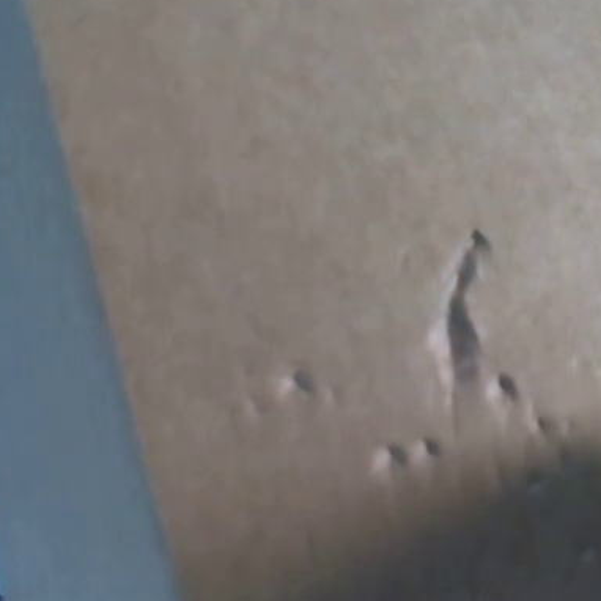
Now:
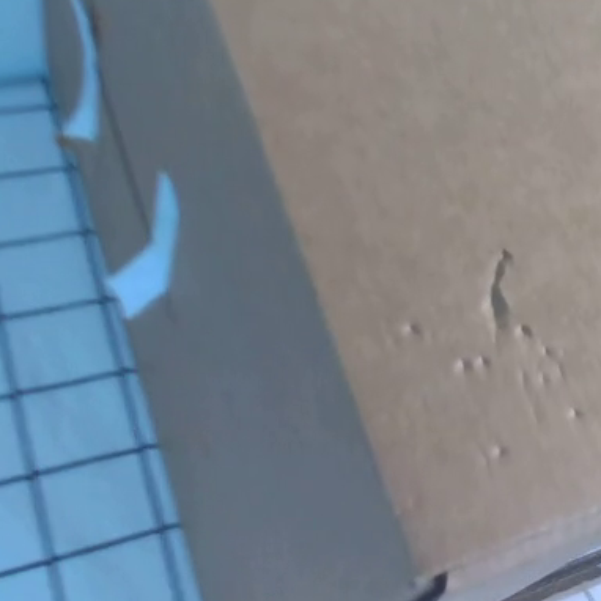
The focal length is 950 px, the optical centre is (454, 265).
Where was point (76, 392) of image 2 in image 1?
out of view
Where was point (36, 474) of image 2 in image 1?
out of view
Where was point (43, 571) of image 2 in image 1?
out of view
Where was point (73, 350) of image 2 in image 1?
out of view
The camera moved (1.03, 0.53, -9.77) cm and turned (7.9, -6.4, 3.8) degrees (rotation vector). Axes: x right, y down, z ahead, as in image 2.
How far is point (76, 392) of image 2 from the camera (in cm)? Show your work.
Match in image 1: out of view, so can't triangulate
Depth by eye ≈ 45.2 cm
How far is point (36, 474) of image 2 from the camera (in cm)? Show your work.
Match in image 1: out of view, so can't triangulate
Depth by eye ≈ 43.0 cm
